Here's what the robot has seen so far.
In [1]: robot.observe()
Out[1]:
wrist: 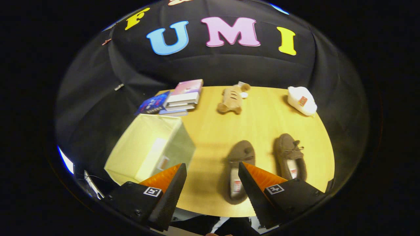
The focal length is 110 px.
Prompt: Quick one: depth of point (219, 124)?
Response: 0.467m.

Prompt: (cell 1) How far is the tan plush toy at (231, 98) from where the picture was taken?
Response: 0.493m.

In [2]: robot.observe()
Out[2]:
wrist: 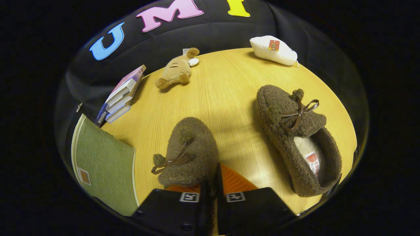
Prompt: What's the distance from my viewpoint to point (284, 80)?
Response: 0.240m.

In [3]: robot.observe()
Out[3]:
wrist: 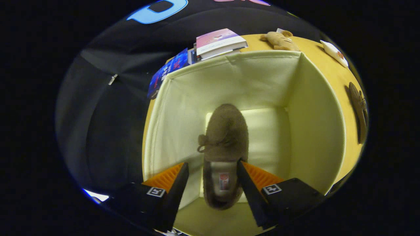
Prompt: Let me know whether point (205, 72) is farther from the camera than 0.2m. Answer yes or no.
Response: No.

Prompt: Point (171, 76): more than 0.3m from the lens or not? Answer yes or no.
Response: No.

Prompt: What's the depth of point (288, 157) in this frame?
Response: 0.175m.

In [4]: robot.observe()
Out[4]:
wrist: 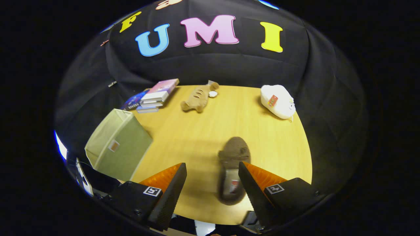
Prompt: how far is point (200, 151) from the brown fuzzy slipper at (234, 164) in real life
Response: 0.132m.

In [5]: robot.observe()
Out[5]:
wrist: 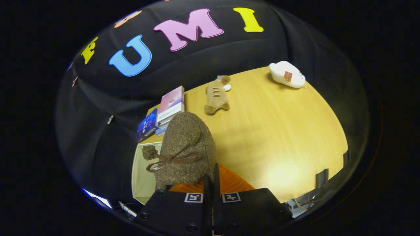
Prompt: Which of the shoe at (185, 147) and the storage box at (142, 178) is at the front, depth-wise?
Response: The shoe.

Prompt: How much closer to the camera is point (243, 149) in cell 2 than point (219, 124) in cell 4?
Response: 0.264m.

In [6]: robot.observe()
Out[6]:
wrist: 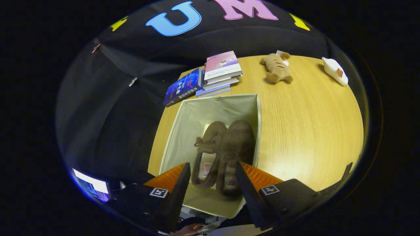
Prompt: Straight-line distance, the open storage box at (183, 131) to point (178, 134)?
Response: 0.023m.

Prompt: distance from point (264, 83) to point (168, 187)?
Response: 0.495m.

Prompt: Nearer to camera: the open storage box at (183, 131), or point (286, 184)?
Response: Point (286, 184).

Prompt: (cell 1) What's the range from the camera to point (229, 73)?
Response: 0.688m.

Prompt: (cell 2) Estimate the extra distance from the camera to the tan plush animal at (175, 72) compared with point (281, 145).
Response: 0.167m.

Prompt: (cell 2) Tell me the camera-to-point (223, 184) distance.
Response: 0.089m.

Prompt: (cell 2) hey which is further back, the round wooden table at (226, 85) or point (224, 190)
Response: The round wooden table at (226, 85).

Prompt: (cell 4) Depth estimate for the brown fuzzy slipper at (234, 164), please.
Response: 0.242m.

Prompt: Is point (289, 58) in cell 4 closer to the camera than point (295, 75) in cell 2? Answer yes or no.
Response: No.

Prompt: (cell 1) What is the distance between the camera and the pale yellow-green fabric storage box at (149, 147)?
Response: 0.390m.

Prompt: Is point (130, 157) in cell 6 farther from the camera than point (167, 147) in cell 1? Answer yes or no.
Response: Yes.

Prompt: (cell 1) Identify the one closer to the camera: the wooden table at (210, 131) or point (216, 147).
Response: Point (216, 147).

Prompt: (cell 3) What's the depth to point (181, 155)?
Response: 0.166m.

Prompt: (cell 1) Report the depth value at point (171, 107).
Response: 0.529m.

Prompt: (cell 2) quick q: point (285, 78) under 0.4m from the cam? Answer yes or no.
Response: Yes.

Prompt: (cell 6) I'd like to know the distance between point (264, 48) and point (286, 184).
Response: 0.780m.

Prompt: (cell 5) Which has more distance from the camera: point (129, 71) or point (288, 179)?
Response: Point (129, 71).

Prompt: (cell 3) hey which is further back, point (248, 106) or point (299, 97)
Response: Point (248, 106).

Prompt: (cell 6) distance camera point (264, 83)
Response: 0.401m.

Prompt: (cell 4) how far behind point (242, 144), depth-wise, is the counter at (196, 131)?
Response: 0.121m.

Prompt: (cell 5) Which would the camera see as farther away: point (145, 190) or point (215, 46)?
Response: Point (215, 46).

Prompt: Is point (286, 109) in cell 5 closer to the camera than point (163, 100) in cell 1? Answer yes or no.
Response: Yes.

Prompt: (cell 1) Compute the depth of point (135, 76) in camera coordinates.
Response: 0.745m.

